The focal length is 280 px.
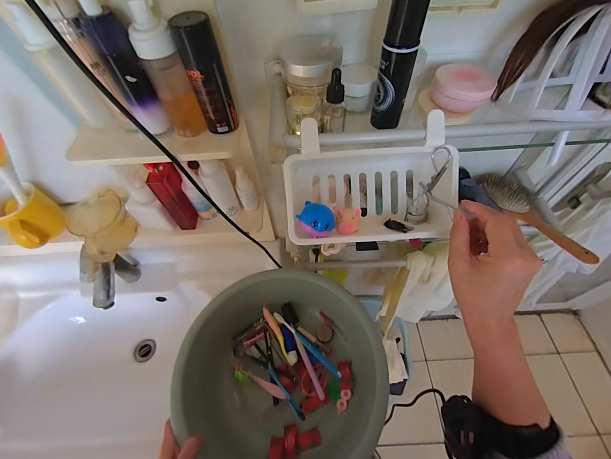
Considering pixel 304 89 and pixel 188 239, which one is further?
pixel 188 239

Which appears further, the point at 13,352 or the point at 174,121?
the point at 13,352

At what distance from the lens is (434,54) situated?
1.254ft

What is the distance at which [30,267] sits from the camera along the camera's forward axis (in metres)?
0.83

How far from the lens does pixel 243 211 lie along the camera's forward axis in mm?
567

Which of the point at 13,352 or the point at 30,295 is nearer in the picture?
the point at 13,352

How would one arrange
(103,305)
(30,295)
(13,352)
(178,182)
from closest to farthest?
(178,182) → (103,305) → (13,352) → (30,295)

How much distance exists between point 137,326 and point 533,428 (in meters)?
0.90

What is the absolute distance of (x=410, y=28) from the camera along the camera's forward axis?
0.28m

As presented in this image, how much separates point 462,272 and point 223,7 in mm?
401

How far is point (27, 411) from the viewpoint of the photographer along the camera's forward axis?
0.66 meters

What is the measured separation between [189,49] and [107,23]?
0.09 meters

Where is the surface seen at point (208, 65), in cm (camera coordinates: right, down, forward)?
(-11.3, -19.1, 32.7)

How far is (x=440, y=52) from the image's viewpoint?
1.244ft

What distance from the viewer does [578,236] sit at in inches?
26.88

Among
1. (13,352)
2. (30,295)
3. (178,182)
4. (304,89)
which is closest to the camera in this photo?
(304,89)

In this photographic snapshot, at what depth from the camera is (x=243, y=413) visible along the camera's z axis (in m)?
0.53

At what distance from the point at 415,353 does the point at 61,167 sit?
154.5 centimetres

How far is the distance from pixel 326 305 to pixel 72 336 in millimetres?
686

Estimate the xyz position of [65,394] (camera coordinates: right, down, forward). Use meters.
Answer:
(-0.609, 0.417, 0.711)

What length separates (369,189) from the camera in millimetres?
383

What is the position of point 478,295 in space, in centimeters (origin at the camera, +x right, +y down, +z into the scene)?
(17.3, 6.6, 28.0)

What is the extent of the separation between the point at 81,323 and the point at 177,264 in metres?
0.29
